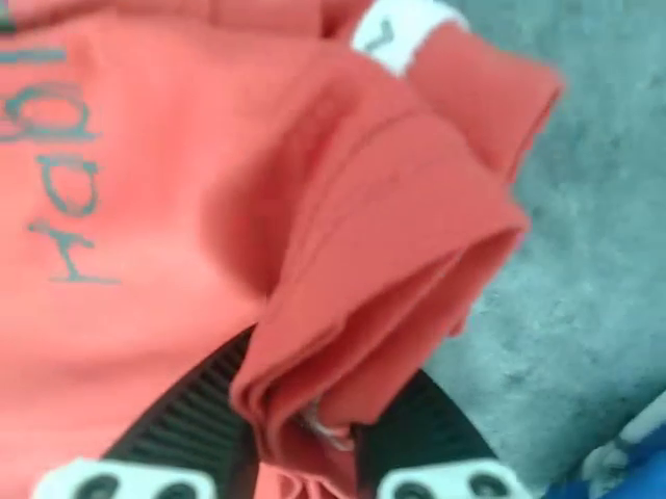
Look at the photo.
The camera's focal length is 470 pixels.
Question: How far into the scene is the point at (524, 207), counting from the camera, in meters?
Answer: 0.107 m

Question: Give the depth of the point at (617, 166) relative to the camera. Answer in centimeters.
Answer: 10.0 cm

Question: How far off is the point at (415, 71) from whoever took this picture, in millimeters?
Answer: 83 mm

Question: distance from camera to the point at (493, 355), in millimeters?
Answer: 135 mm

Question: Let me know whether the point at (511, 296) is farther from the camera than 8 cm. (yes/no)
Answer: yes

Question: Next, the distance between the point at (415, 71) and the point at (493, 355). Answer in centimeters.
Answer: 8.6 cm

